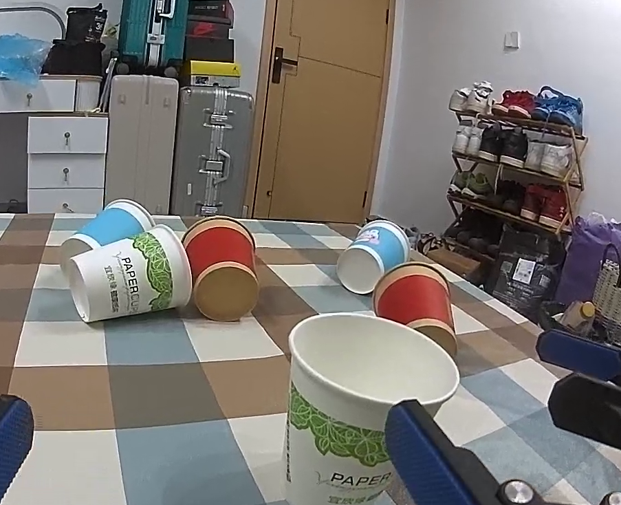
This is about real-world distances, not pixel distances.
pixel (384, 111) → pixel (322, 165) length:
0.68 m
depth of pixel (436, 7):
2.69 m
depth reading for pixel (472, 84):
2.55 m
pixel (472, 84) ↔ pixel (457, 185) distance:
0.71 m
pixel (384, 111) distance to camera:
3.13 m
pixel (322, 165) vs pixel (457, 185) nearer:
pixel (457, 185)
